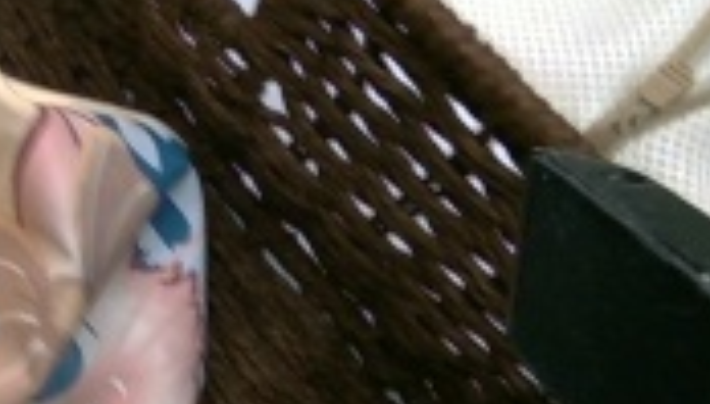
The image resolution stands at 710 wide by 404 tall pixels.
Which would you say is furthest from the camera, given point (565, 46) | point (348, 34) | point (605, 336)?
point (565, 46)

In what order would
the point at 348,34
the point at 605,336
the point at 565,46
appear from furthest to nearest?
the point at 565,46, the point at 348,34, the point at 605,336

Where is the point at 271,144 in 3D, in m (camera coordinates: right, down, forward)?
(-0.023, -0.015, 0.233)

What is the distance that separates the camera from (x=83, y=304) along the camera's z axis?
0.538ft

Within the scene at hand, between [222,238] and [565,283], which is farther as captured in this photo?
[222,238]

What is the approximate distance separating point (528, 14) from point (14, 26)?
174 mm

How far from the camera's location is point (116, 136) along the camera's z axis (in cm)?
17.6

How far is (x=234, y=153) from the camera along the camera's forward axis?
252mm

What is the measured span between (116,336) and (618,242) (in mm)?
133

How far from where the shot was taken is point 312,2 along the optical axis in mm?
197

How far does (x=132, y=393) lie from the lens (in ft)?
0.647

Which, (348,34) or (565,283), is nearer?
(565,283)

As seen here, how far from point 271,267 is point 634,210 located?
183 millimetres

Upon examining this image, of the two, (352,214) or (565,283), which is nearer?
(565,283)

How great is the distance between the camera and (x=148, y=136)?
19.2 centimetres

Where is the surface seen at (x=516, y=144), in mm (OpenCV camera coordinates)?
(29, -11, 180)

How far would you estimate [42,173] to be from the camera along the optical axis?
157mm

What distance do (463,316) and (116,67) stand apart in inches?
5.12

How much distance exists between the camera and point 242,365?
0.253m

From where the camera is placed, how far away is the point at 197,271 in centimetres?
21.1

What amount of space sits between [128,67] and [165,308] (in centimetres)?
9.9

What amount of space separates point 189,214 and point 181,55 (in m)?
0.054

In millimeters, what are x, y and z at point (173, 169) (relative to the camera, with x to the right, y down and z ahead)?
(-41, -7, 197)
